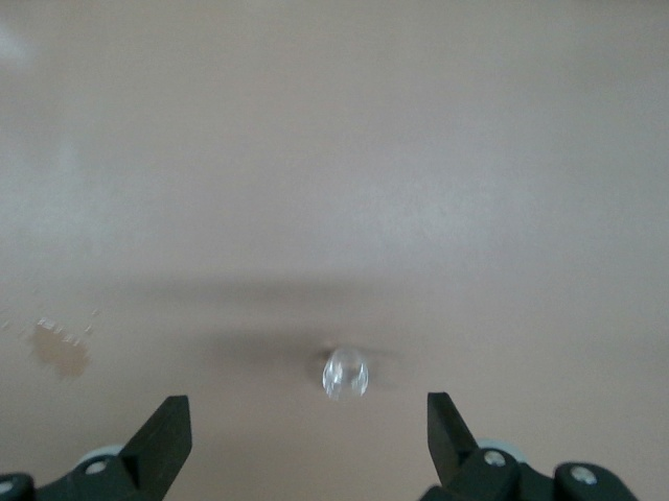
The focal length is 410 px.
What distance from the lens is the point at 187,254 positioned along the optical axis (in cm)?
51.3

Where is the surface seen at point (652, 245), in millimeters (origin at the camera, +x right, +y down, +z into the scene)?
(375, -7, 476)

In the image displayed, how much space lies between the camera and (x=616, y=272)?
1.572 feet

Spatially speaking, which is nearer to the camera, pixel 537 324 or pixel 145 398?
pixel 537 324

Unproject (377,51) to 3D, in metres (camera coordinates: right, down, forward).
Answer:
(0.050, -0.246, 0.494)

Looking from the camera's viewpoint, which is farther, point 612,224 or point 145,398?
point 145,398

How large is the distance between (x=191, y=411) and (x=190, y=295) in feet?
0.49

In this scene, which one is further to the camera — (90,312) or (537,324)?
(90,312)

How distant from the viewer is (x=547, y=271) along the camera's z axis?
485mm

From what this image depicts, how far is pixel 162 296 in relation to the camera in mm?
516

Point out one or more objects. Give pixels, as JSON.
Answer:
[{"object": "glass cup", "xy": [345, 374]}]

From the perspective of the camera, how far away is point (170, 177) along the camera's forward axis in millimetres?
513

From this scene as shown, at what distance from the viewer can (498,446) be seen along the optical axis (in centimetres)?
48.3

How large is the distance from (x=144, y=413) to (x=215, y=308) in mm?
168

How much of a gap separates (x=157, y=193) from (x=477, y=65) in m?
0.43

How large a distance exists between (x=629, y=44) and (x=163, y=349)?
68.0 centimetres

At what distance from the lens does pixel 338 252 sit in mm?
501

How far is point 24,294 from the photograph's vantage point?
52.7 cm
